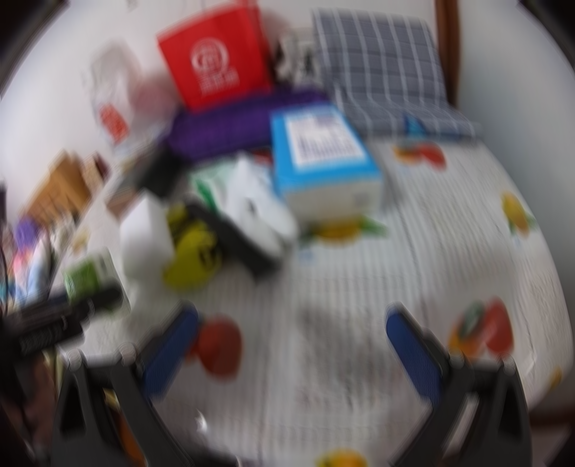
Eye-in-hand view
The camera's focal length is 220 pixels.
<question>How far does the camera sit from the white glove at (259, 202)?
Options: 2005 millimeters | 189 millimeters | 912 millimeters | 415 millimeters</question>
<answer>189 millimeters</answer>
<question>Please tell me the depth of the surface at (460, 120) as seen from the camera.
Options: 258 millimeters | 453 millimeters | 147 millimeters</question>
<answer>258 millimeters</answer>
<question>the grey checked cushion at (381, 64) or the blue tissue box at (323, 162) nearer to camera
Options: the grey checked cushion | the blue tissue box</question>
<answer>the blue tissue box</answer>
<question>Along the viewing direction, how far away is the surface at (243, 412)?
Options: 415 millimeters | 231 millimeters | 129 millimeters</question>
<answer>129 millimeters</answer>
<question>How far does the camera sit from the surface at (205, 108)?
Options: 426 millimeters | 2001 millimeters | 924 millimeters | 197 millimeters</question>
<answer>426 millimeters</answer>
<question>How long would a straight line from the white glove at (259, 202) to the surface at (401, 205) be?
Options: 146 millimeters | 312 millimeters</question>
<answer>146 millimeters</answer>
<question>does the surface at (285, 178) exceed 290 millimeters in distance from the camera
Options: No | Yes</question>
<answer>No</answer>
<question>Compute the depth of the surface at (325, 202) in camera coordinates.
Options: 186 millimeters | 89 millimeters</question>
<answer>186 millimeters</answer>
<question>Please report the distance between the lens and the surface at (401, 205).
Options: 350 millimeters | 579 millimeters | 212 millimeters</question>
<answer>212 millimeters</answer>
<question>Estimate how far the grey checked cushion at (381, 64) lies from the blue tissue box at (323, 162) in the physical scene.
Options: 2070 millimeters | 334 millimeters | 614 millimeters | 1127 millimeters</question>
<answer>334 millimeters</answer>
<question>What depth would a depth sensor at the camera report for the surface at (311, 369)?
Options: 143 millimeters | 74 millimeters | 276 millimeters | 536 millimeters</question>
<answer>143 millimeters</answer>
